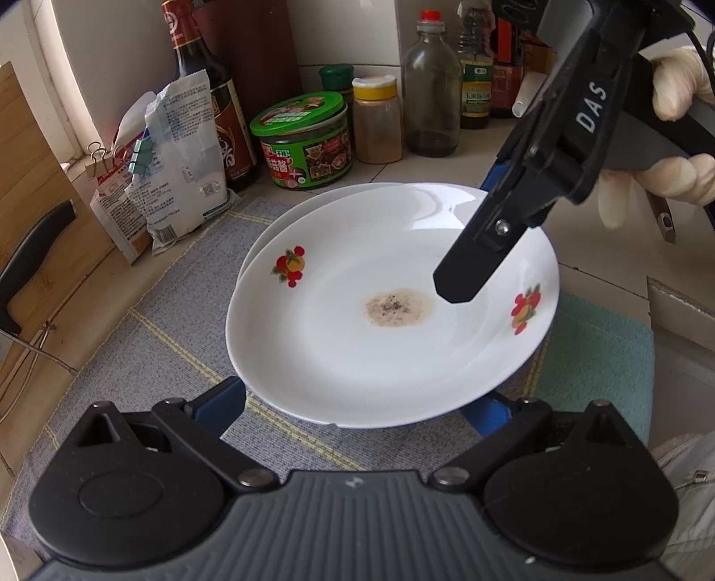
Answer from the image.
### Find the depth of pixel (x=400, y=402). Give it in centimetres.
approx. 13.6 cm

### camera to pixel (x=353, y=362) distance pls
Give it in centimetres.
approx. 16.5 cm

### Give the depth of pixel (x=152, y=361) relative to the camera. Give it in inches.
approx. 8.7 in

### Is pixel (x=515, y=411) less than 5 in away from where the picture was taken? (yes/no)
yes

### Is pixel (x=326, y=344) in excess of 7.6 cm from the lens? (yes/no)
yes

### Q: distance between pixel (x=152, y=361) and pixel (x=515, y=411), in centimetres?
approx. 24.6 cm

